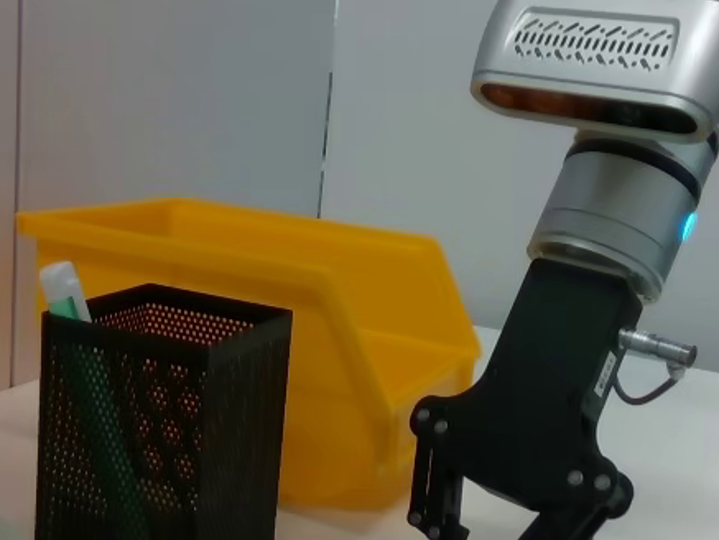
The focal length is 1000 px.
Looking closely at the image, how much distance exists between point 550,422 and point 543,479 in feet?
0.068

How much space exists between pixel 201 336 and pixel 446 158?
538 millimetres

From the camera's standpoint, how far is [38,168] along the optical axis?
0.608 m

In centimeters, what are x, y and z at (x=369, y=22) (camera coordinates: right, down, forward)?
(0.9, -22.9, 93.2)

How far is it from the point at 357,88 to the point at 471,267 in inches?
7.88

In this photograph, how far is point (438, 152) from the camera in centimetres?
93.4

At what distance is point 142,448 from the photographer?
36.8 centimetres

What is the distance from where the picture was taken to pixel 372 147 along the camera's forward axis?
95.3 centimetres

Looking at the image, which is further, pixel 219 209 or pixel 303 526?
pixel 219 209

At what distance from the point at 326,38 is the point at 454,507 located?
62.5 centimetres

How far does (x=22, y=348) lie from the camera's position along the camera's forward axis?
2.049ft

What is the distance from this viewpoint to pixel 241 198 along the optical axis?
33.09 inches

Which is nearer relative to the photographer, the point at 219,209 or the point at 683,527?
the point at 683,527

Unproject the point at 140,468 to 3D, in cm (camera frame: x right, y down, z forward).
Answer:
(-8.1, 7.3, 37.0)

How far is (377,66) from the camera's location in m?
0.937

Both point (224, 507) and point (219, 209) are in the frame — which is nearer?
point (224, 507)

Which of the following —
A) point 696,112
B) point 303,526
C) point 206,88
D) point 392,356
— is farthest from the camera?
point 206,88

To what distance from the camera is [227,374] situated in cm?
36.8

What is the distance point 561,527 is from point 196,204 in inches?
13.79

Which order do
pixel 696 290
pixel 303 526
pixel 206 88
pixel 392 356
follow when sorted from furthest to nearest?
pixel 696 290
pixel 206 88
pixel 392 356
pixel 303 526

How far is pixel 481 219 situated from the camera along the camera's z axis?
3.061ft

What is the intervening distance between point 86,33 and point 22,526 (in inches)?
12.62

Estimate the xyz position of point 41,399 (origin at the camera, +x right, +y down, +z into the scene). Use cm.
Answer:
(-12.0, 4.9, 37.8)
